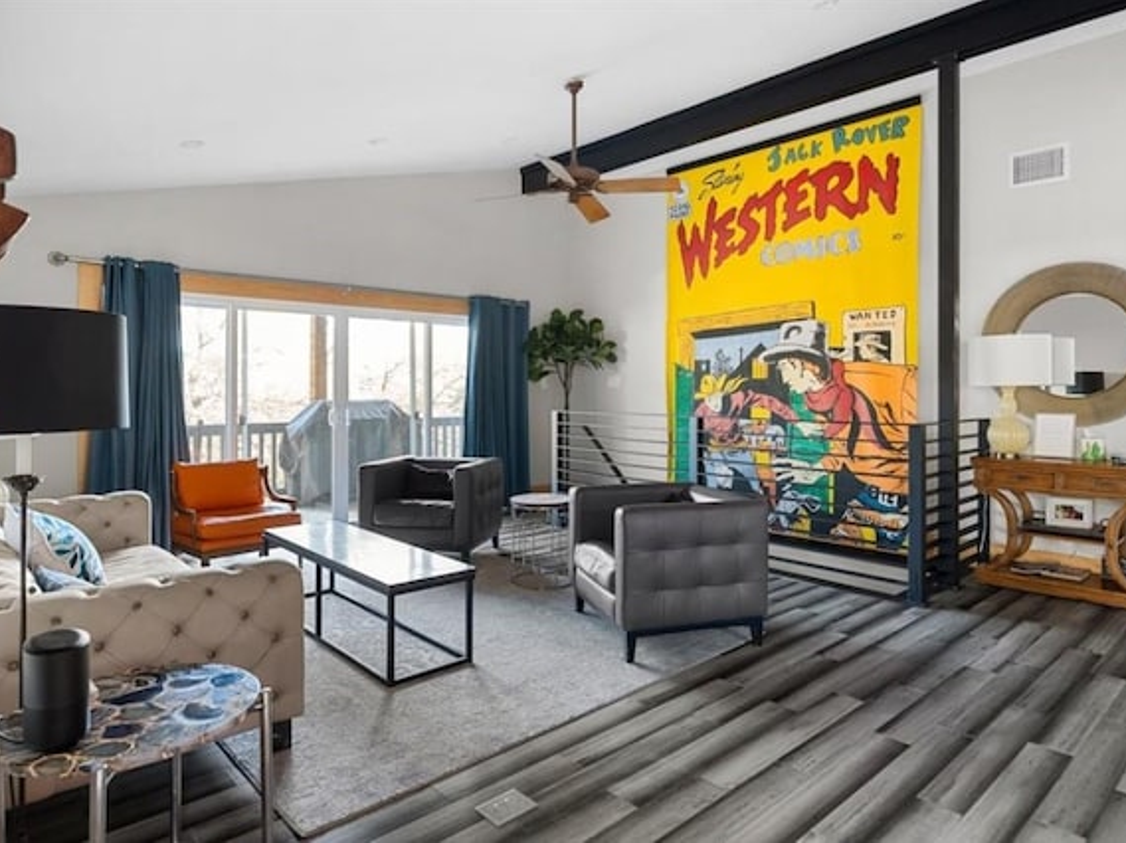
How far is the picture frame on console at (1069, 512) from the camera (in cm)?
430.1
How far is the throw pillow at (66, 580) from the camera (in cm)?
226.6
